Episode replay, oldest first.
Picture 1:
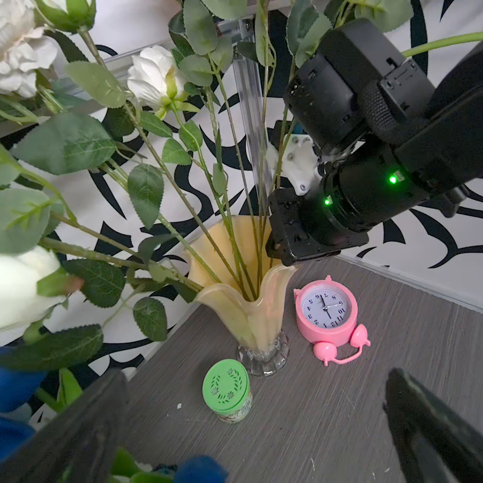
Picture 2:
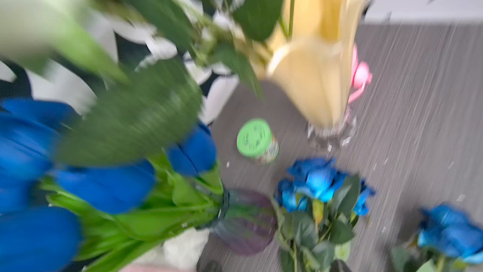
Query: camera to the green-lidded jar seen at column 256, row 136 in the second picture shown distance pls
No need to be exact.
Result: about 0.40 m
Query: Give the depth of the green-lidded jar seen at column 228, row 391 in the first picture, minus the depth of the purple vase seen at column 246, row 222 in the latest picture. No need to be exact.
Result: 0.08 m
